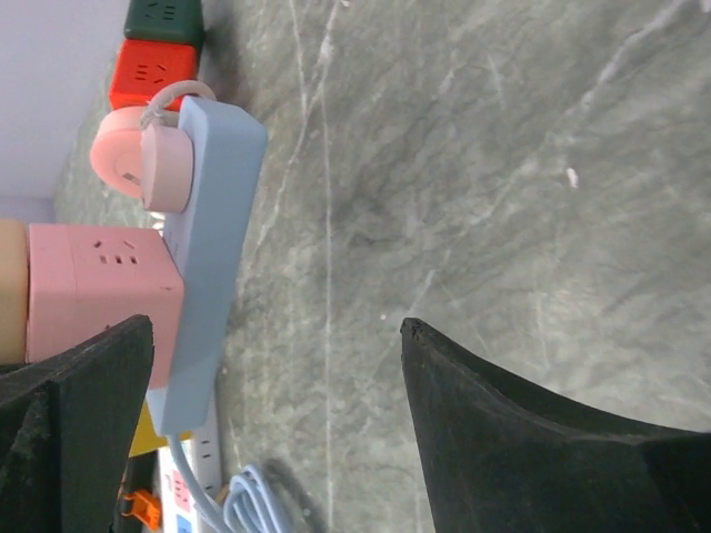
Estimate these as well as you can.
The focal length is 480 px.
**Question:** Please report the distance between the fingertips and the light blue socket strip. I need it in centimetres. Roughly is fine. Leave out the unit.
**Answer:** 7

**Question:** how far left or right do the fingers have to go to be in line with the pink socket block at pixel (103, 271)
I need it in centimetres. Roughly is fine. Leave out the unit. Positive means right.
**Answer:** -7

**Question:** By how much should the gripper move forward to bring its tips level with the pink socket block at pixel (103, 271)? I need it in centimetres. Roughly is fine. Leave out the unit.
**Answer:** 4

